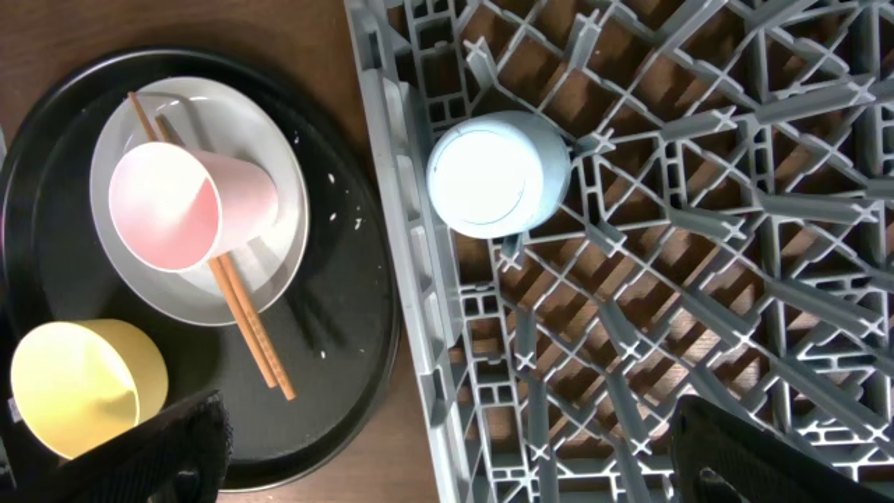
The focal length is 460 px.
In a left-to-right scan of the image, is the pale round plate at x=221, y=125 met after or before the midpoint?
before
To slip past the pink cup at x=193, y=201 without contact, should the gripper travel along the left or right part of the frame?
right
